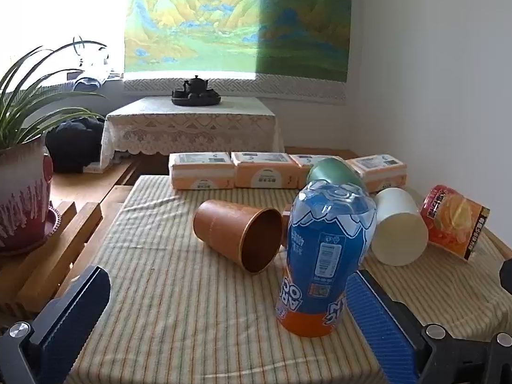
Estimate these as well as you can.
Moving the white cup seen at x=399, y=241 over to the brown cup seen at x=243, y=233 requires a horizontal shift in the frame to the left.
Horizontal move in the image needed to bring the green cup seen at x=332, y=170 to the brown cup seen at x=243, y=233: left.
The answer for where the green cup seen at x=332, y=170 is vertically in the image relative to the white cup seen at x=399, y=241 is up.
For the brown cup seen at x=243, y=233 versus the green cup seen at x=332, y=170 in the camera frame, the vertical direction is down.
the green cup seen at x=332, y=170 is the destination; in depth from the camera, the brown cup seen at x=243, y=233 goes farther
